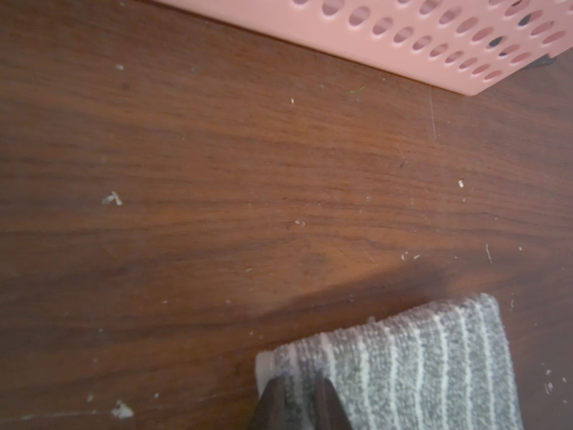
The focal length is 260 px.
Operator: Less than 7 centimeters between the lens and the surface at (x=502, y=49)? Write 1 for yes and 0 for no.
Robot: 0
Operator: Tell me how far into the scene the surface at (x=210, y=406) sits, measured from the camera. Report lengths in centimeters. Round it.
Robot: Roughly 9 centimeters.
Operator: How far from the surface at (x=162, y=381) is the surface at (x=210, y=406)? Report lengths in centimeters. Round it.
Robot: Roughly 2 centimeters.
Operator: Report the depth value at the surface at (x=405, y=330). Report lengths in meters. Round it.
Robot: Roughly 0.10 meters.
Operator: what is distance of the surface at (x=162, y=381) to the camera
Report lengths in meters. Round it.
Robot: Roughly 0.09 meters.
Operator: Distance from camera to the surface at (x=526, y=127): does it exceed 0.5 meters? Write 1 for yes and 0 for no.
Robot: 0
